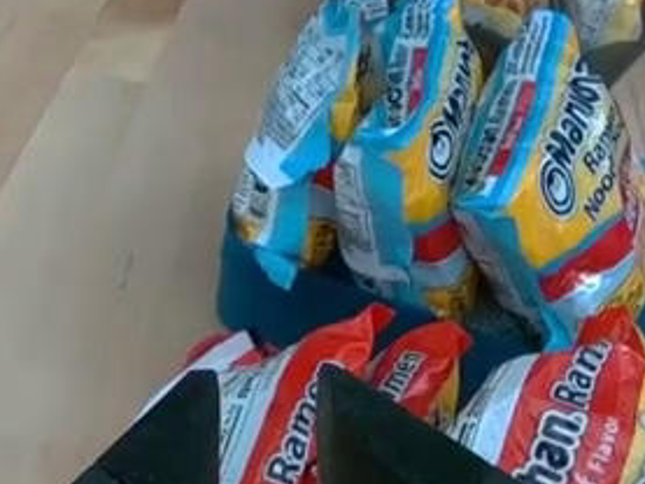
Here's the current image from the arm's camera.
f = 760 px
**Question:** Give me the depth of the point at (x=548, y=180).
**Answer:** 284 millimeters

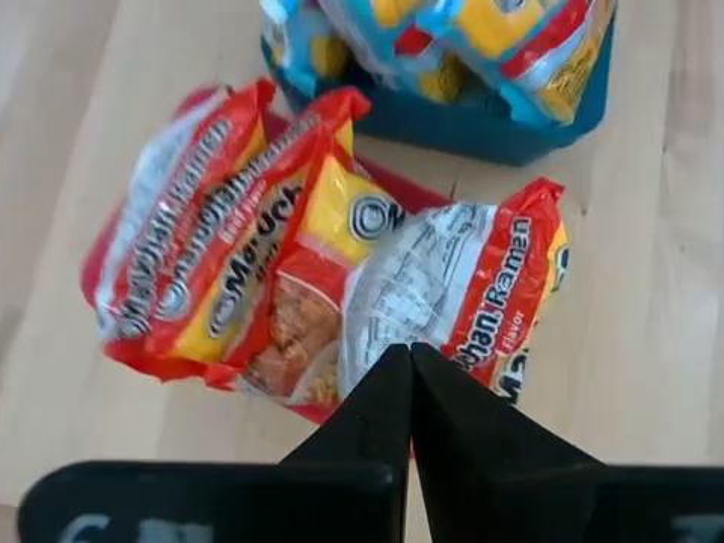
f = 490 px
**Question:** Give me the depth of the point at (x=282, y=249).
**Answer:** 194 millimeters

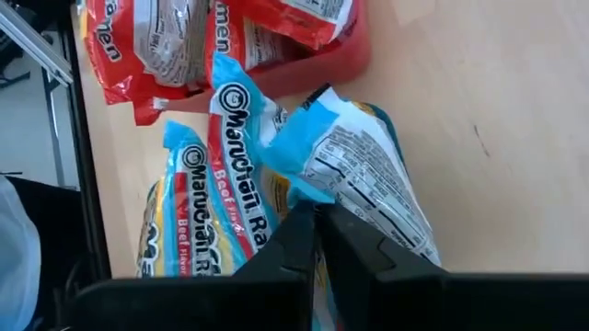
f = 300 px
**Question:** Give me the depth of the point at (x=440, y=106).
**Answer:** 199 millimeters

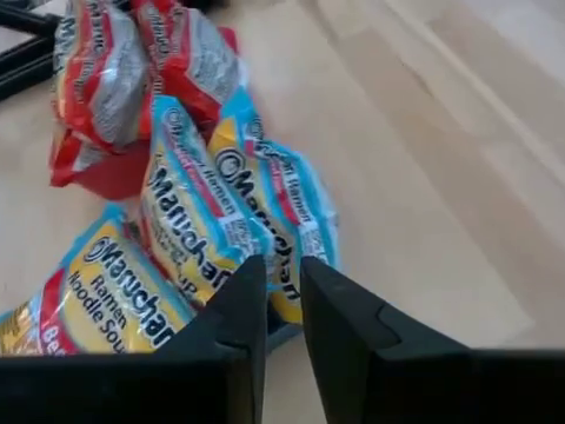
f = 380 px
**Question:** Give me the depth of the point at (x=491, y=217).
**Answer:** 302 millimeters

